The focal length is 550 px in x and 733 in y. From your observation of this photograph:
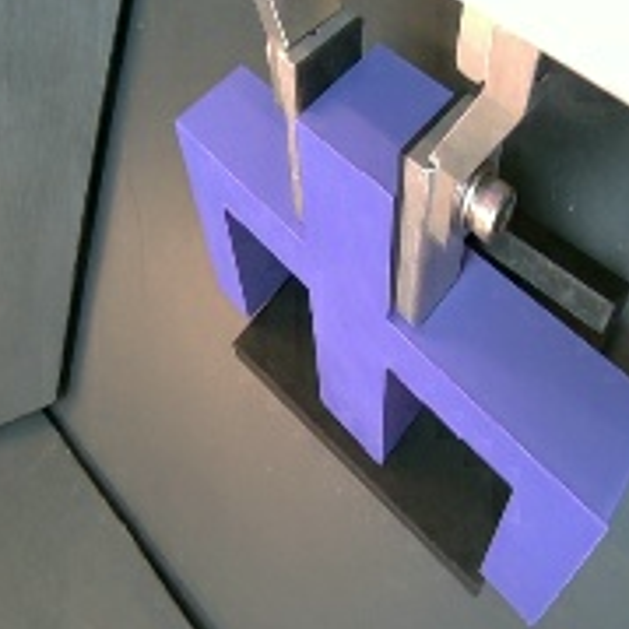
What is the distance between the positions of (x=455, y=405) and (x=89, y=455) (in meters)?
0.300

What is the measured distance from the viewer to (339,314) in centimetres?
16.5

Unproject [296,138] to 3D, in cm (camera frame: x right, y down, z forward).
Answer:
(-0.4, -3.3, 13.9)

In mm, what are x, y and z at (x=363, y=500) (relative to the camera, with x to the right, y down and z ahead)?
(22, 63, 242)

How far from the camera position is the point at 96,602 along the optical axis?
32.4cm

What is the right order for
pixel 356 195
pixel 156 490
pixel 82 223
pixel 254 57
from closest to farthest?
1. pixel 356 195
2. pixel 254 57
3. pixel 156 490
4. pixel 82 223

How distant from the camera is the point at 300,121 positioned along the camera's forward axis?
0.439ft

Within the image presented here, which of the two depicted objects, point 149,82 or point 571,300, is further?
point 149,82

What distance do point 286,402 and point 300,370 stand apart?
11 millimetres

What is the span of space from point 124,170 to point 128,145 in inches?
0.43

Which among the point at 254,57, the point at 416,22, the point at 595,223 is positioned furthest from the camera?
the point at 254,57

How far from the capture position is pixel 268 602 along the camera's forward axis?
0.283m

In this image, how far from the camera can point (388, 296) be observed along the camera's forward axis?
0.139 m

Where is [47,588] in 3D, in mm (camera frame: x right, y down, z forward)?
(-162, 125, 332)

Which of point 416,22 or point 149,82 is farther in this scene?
point 149,82

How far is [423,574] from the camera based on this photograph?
0.747ft

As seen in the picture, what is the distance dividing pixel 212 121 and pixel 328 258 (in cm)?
6.3

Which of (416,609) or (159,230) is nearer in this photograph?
(416,609)

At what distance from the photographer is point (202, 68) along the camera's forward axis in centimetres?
27.8

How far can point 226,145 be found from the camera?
7.15 inches

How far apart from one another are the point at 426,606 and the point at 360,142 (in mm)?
163

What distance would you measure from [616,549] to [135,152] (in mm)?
275

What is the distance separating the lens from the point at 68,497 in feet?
1.165
